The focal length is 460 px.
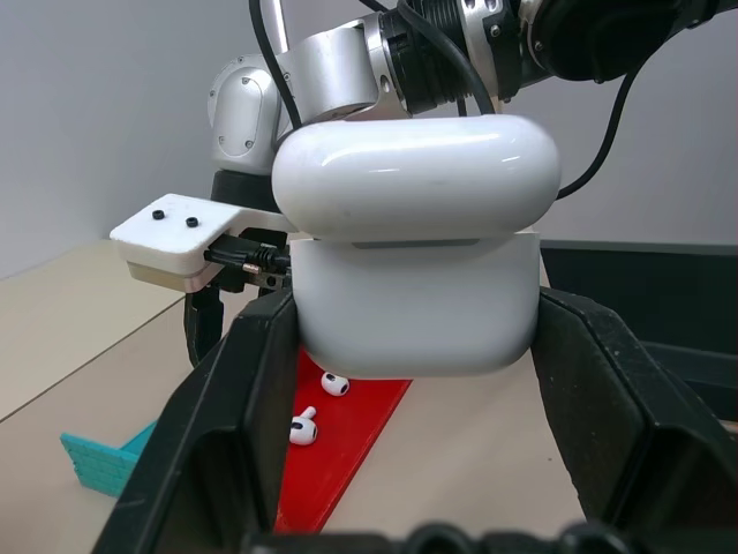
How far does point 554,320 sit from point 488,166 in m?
0.032

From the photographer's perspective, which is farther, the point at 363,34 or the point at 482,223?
the point at 363,34

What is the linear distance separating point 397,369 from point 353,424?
17.9 centimetres

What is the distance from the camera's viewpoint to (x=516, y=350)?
0.287 feet

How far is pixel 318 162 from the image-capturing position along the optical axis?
72mm

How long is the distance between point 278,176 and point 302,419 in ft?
0.644

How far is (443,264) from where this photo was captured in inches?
3.39

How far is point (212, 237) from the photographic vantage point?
20.5 centimetres

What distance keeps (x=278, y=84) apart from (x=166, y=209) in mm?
94

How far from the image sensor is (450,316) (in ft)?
0.281

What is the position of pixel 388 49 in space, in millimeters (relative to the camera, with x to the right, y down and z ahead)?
(10, -123, 240)

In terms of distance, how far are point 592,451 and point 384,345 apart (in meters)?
0.039

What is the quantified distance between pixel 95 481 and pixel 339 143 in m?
0.249

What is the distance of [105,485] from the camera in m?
0.232

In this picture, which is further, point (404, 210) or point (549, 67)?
point (549, 67)

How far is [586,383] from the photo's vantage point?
0.230 feet

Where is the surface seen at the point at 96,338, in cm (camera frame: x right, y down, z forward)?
(-25.7, 5.6, 42.4)

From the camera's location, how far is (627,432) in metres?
0.060

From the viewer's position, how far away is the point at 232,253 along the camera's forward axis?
205 millimetres

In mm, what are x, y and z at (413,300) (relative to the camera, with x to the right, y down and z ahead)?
(8, 4, 86)

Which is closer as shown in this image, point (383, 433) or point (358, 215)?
point (358, 215)
